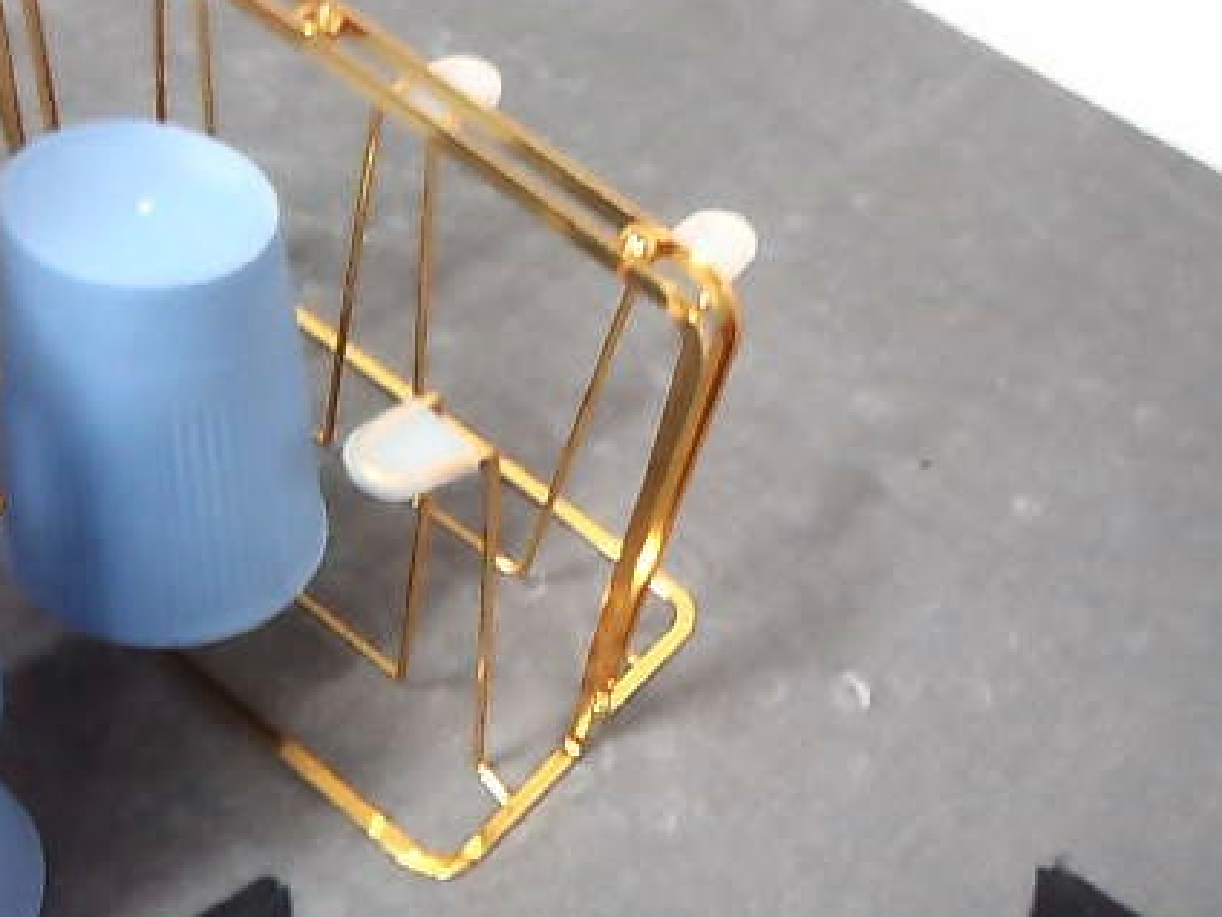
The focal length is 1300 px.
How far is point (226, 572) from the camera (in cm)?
32.2
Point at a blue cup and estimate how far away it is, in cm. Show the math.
Location: (162, 520)
Edges: (155, 124), (164, 643)
Span in the image = √((164 - 155)² + (643 - 124)²) = 519 px
True span ≈ 12.3 cm
Depth = focal length · true span / span in the image = 1300 · 12.3 / 519 = 30.8 cm
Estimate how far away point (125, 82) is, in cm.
52.3
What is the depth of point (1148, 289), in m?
0.583
